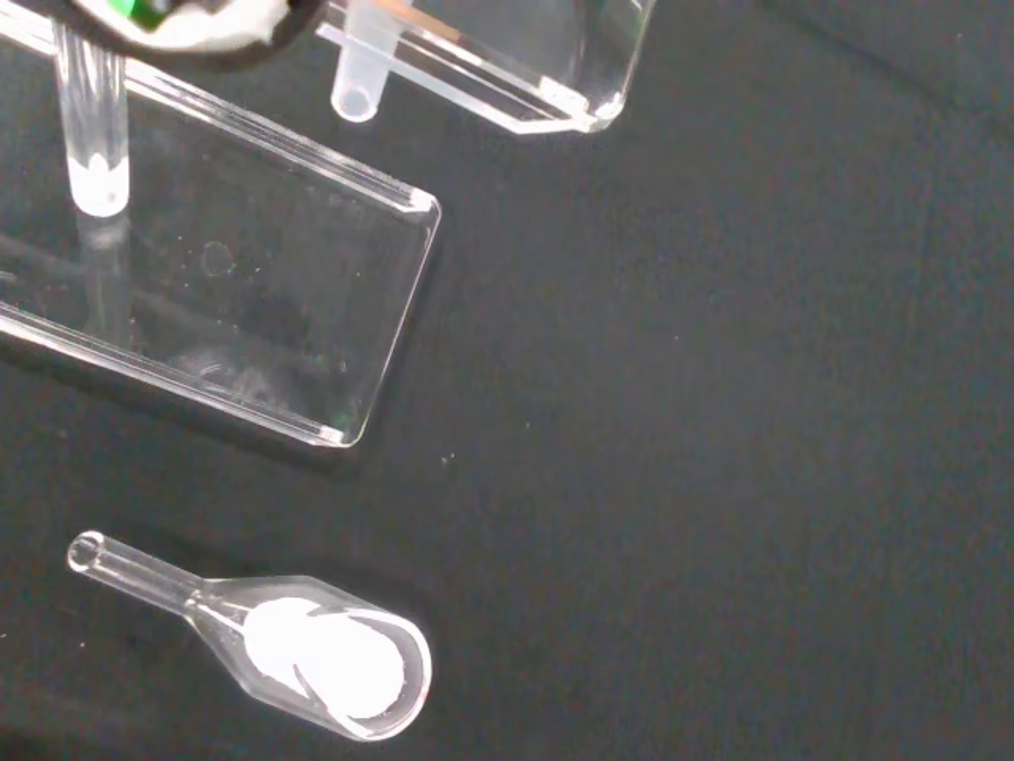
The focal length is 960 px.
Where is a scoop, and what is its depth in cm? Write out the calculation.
Position in the image: (319, 650)
Opposite edges: (70, 544), (425, 700)
Size in the image = sqrt((425 - 70)^2 + (700 - 544)^2) = 388 px
True size ≈ 11.0 cm
Distance from the camera = focal length * true size / size in the image = 960 * 11.0 / 388 = 27.2 cm
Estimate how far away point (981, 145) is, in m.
0.46
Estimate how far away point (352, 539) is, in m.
0.30
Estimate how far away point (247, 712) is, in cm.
27.9
